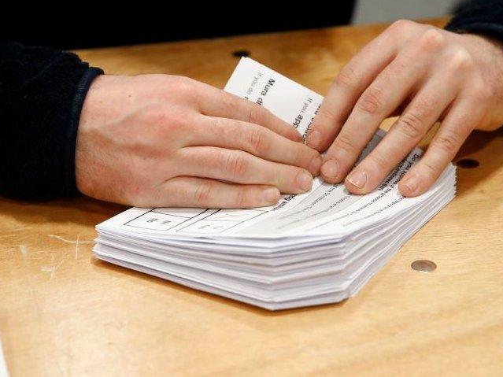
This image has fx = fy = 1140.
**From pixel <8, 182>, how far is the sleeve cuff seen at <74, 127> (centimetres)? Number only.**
6.4

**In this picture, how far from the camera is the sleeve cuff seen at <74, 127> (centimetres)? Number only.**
79.7

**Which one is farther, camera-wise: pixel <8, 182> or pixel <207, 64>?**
pixel <207, 64>

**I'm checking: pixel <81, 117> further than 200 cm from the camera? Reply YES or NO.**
NO.

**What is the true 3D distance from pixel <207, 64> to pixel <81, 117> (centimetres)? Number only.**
24.0

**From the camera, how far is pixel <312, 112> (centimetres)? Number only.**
84.9

